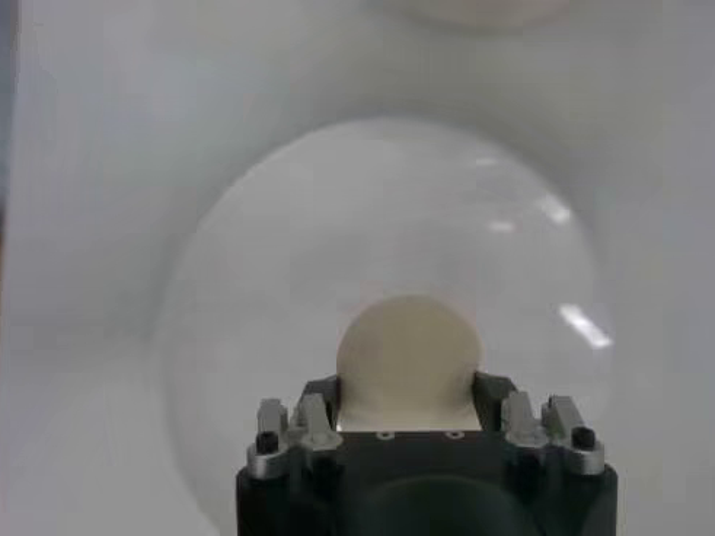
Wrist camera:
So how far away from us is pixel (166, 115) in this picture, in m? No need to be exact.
0.31 metres
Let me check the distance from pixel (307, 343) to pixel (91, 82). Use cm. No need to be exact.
21 centimetres
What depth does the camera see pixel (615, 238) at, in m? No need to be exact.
0.38 metres
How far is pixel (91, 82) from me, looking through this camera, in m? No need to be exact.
0.30 metres
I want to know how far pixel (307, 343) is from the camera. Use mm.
323 millimetres
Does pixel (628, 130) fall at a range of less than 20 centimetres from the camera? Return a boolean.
false
